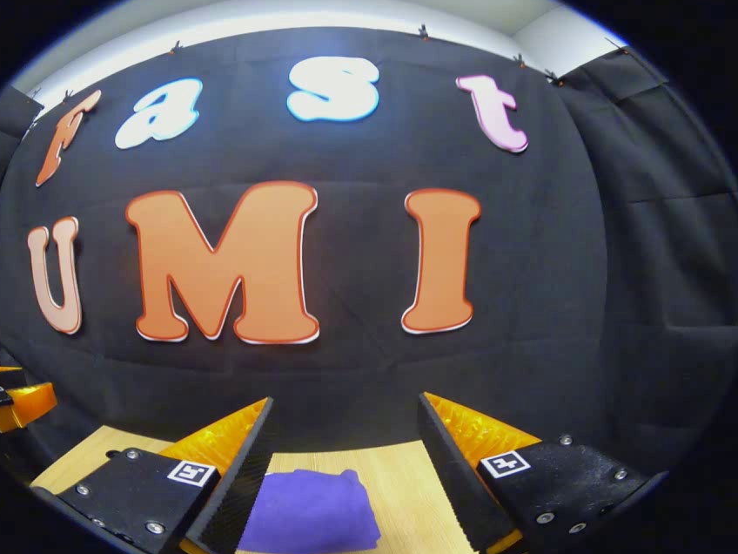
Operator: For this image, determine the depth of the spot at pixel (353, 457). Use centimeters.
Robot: 55.8 cm
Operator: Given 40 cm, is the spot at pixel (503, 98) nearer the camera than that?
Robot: no
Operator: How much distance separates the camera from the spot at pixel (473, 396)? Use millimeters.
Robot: 612 mm
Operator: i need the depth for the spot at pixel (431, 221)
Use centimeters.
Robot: 50.5 cm
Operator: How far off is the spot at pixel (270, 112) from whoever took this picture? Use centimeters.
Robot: 41.7 cm
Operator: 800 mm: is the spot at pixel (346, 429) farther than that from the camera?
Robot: no
